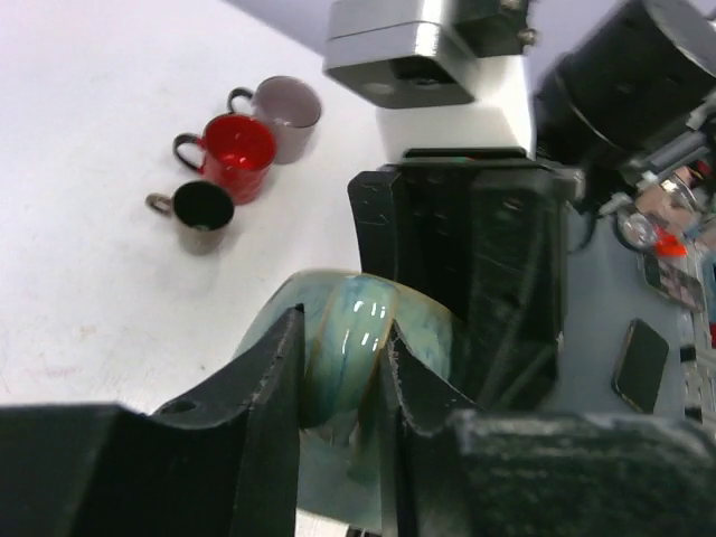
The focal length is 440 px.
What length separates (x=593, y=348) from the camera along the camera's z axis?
2.444 feet

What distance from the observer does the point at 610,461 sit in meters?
0.031

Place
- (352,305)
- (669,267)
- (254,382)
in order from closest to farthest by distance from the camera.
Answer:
(254,382) → (352,305) → (669,267)

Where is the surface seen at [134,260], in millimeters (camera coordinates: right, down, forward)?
(-261, -16, 517)

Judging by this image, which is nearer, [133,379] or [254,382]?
[254,382]

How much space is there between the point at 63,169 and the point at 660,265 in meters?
1.093

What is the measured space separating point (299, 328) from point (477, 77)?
0.100m

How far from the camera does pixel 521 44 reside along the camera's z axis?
0.136m

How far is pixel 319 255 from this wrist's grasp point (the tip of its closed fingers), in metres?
0.462

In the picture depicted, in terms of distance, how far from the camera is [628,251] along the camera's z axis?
892 mm

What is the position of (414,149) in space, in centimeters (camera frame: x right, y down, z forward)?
(2.4, -5.0, 17.7)

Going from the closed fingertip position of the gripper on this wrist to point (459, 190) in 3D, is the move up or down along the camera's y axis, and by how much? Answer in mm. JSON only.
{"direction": "up", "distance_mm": 48}

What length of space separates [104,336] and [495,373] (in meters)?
0.453

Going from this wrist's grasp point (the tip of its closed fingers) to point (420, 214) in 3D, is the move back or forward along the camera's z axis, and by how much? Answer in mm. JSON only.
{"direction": "forward", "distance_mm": 27}

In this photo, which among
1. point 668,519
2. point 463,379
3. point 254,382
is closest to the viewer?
point 668,519

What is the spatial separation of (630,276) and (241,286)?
75.4 cm

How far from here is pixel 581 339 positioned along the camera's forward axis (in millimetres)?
742

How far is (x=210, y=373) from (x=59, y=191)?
0.281 m

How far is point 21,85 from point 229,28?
31.9 cm

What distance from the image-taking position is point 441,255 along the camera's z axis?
18.1 cm

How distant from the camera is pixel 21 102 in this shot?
21.36 inches

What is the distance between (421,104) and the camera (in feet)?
0.524

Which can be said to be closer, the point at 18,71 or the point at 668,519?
the point at 668,519

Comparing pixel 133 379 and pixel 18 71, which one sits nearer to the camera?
pixel 133 379

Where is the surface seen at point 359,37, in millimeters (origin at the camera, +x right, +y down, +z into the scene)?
(1, -72, 133)

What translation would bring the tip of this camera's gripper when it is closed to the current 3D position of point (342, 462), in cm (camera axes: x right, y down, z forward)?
(0.1, 4.0, -1.6)

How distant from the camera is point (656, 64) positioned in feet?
0.534
